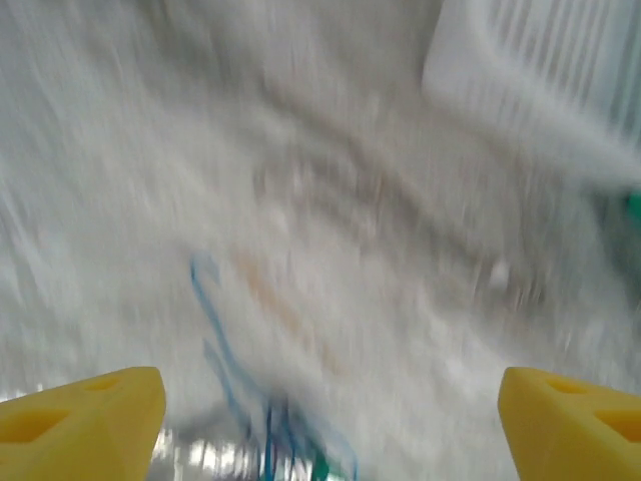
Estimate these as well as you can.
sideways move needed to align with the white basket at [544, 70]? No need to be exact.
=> 196 millimeters to the right
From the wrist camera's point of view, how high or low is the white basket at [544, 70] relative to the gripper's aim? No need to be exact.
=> 59 millimeters up
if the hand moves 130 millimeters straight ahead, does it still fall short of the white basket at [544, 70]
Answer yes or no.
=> yes
